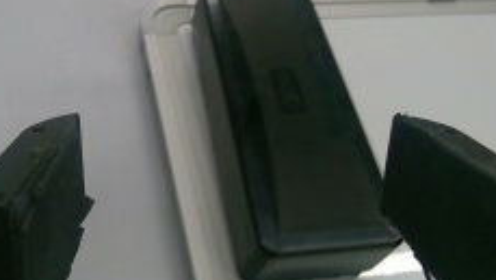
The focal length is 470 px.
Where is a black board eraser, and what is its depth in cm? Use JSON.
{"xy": [299, 176], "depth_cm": 16.6}
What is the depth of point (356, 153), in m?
0.174
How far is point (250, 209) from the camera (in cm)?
16.2
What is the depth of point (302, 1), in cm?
21.6
